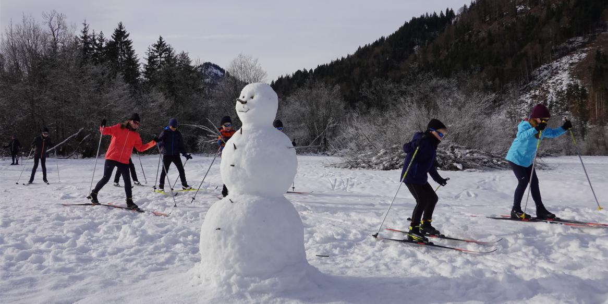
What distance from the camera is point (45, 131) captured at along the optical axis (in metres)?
10.9

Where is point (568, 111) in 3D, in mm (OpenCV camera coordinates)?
(43691, -6642, 53594)

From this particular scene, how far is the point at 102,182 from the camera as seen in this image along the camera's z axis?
6.80 metres

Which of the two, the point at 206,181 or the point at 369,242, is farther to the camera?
the point at 206,181

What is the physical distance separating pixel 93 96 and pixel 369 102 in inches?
1461

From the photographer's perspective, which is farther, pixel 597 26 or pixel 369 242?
pixel 597 26

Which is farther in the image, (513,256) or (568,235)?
(568,235)

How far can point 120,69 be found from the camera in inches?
1508

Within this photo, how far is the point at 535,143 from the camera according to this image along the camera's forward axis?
5852 millimetres

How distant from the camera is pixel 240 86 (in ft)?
117

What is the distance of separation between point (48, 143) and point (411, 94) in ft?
116

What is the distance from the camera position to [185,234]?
520 centimetres

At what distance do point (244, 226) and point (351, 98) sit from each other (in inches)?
2331

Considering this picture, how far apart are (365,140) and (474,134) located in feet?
16.8

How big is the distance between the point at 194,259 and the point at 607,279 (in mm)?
4616

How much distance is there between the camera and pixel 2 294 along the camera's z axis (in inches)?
120

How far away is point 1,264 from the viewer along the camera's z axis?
369cm

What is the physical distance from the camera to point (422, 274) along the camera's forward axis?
359 cm

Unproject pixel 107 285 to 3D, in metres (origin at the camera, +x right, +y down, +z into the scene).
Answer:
(-2.00, 1.36, 3.29)

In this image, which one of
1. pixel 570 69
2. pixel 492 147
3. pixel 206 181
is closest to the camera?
pixel 206 181

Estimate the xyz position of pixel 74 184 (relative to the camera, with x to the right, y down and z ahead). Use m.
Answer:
(-7.46, 1.05, 10.52)

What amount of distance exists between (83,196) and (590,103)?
7092 cm

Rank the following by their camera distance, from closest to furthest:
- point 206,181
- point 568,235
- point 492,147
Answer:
point 568,235
point 206,181
point 492,147
